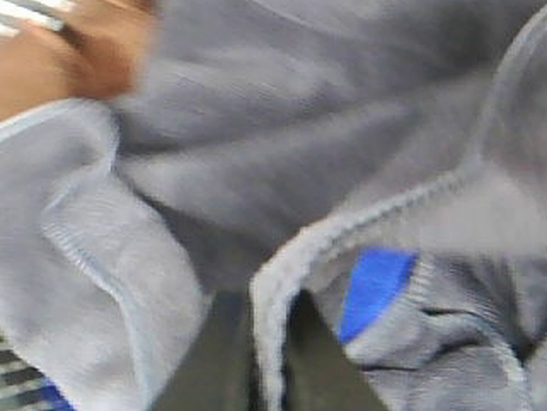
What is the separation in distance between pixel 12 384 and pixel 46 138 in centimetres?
9.9

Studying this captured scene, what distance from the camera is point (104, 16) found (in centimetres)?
34.9

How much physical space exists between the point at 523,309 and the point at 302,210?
0.285 ft

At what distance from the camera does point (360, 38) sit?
0.978 ft

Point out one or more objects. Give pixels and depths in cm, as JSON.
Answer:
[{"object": "towel", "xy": [363, 82], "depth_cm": 30.7}]

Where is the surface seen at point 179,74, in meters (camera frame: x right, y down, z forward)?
(-0.036, -0.050, 0.315)

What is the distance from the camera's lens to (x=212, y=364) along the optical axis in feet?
0.315

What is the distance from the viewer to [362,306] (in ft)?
1.098

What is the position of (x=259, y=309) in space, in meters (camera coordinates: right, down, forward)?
(-0.002, 0.013, 0.110)

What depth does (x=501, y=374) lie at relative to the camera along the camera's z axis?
0.313m

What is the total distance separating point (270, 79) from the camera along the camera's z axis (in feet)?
1.032

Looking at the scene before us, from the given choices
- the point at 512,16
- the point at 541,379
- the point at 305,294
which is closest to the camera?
the point at 305,294

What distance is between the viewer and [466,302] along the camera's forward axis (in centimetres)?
32.4

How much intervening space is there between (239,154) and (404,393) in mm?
107

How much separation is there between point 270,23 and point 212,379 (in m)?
0.231

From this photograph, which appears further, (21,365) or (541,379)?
(21,365)

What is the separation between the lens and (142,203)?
315 millimetres

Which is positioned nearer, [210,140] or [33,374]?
[210,140]
